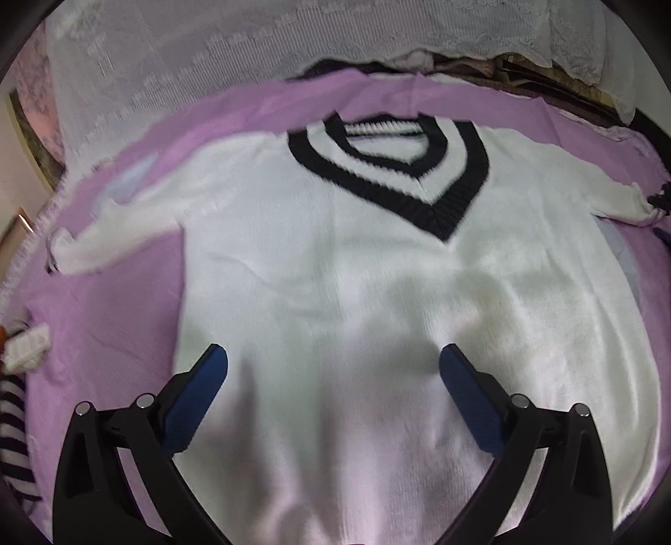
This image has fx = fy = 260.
1. Measured from the camera, is the point at 124,280 farther than the point at 328,495? True or false?
true
2. Which sits further from the lens, the point at 491,162 or the point at 186,464? Reply in plain English.
Between the point at 186,464 and the point at 491,162, the object deeper in the scene is the point at 491,162.
3. Depth estimate for the point at 548,257, please. Reply in plain English.
The camera depth at the point at 548,257 is 0.129 metres.
